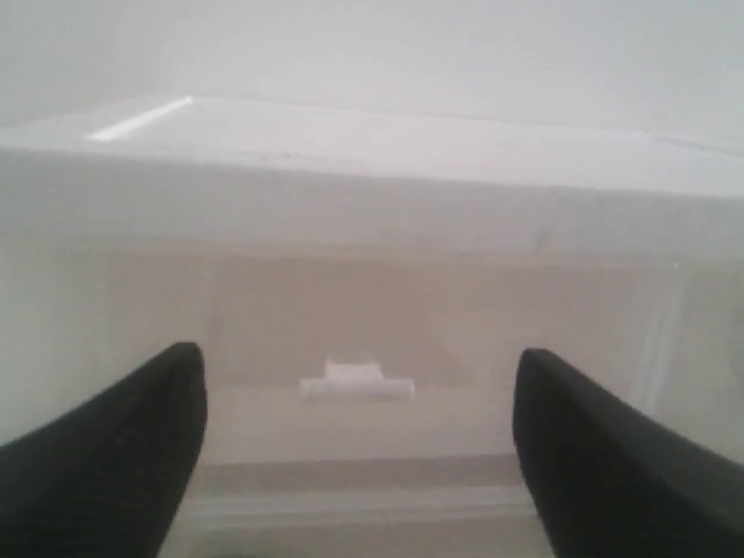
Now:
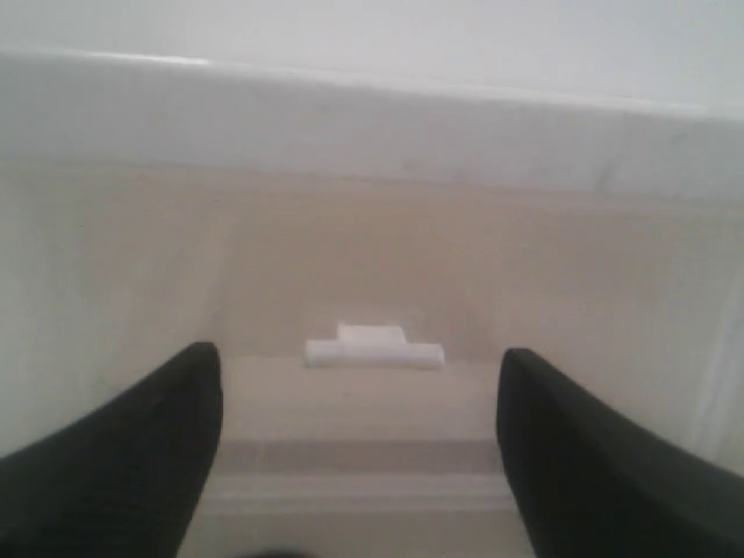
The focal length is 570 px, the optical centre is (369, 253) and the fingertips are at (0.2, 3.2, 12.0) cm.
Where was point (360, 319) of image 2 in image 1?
[344, 359]
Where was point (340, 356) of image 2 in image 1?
[329, 391]
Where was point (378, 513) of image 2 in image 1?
[361, 525]
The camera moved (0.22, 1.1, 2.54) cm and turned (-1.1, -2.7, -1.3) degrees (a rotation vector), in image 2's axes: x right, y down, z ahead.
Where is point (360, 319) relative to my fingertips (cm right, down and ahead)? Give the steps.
Match in image 1: (344, 359)
Lens distortion: small
With the camera's turn undone = (344, 359) rotated by (1.1, 2.7, 1.3) degrees = (369, 347)
Disparity in y = 347 - 319 = 28 px
Pixels from centre = 347 - 253 = 94 px
Depth = (focal length · move down - pixels from centre · move ahead) / disparity = (570 · 1.1 - 94 · 2.54) / 28 = (627 - 238.76) / 28 = 388.24 / 28 = 13.9 cm
Right of the camera = (x - centre x) · depth / focal length = (360 - 369) · 13.9 / 570 = -0.2 cm
Down from the camera = (y - centre y) · depth / focal length = (319 - 253) · 13.9 / 570 = 1.6 cm
From the fingertips = (right, down, depth) - fingertips = (-0.2, 1.6, 13.9) - (0.2, 3.2, 12.0) = (-0.4, -1.6, 1.9) cm
Is that point where the fingertips would close? no
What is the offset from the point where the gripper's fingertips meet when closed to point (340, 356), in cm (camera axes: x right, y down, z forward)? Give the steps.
Match in image 1: (329, 391)
Lens distortion: small
With the camera's turn undone = (329, 391) rotated by (1.1, 2.7, 1.3) degrees = (353, 379)
Disparity in y = 379 - 356 = 23 px
Pixels from centre = 379 - 253 = 126 px
Depth = (focal length · move down - pixels from centre · move ahead) / disparity = (570 · 1.1 - 126 · 2.54) / 23 = (627 - 320.04) / 23 = 306.96 / 23 = 13.3 cm
Right of the camera = (x - centre x) · depth / focal length = (340 - 369) · 13.3 / 570 = -0.7 cm
Down from the camera = (y - centre y) · depth / focal length = (356 - 253) · 13.3 / 570 = 2.4 cm
From the fingertips = (right, down, depth) - fingertips = (-0.7, 2.4, 13.3) - (0.2, 3.2, 12.0) = (-0.9, -0.8, 1.3) cm
Is that point where the fingertips would close? no
